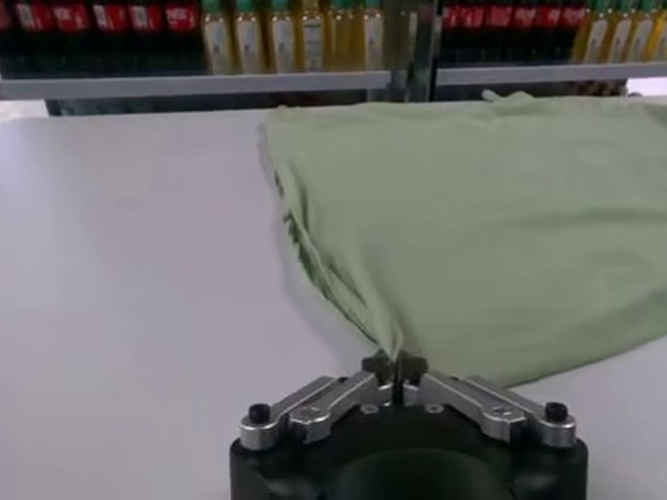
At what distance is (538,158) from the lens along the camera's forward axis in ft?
1.48

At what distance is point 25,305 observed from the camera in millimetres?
284

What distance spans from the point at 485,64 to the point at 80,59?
0.95 meters

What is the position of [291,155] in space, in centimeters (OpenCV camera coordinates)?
(-4.1, -9.4, 45.2)

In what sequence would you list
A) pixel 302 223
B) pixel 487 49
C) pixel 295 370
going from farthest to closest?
pixel 487 49, pixel 302 223, pixel 295 370

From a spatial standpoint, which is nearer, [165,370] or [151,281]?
[165,370]

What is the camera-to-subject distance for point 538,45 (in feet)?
3.77

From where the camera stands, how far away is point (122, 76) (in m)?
1.02

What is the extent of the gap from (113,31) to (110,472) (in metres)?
1.04

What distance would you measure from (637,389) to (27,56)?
1.22 m

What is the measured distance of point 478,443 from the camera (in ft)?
0.51

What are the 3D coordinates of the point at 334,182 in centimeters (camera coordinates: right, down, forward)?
(0.2, -6.0, 40.4)

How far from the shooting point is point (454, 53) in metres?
1.13

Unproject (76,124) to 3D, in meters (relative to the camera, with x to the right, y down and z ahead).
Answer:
(-0.300, -0.147, 0.547)

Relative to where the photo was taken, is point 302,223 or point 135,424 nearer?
point 135,424

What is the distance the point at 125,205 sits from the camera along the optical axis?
1.270 feet

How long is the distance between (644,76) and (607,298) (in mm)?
1299

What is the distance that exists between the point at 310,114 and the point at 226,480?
0.46m

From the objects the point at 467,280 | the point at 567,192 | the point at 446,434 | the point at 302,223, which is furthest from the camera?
the point at 567,192

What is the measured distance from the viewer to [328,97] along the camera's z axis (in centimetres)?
127.2

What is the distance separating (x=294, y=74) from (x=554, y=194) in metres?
0.83

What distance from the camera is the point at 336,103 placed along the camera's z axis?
4.242 ft

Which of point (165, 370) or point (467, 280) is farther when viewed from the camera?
point (467, 280)
